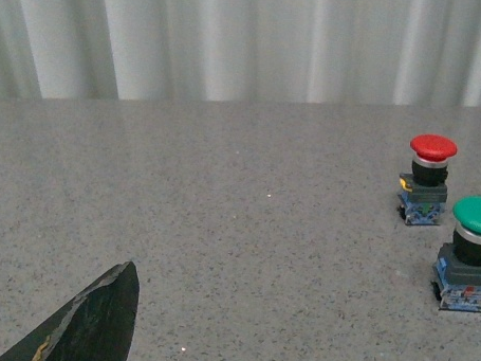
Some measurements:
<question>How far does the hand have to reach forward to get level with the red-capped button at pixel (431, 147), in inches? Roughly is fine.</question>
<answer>9 inches.</answer>
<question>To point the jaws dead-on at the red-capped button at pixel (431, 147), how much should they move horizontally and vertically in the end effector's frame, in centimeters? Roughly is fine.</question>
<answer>Right 13 centimeters / down 8 centimeters.</answer>
